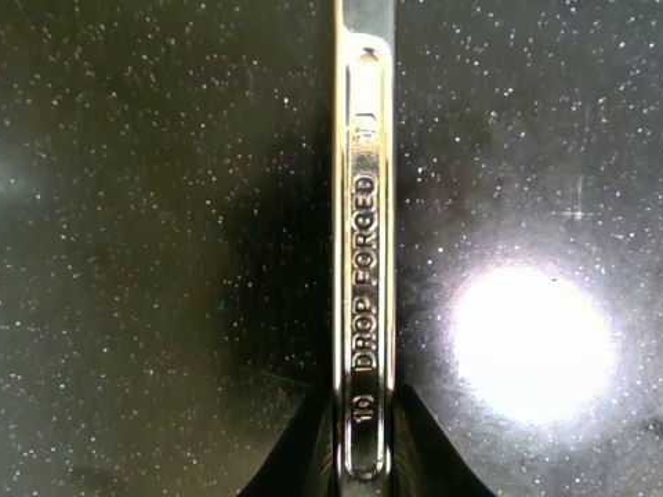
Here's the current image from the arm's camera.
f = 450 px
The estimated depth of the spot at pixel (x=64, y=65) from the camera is 0.090 m.
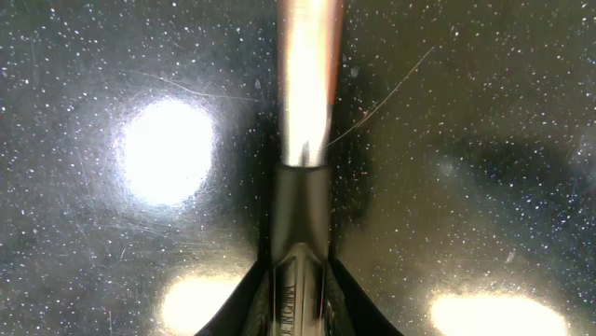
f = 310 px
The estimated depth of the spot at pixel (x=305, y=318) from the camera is 0.091 m.
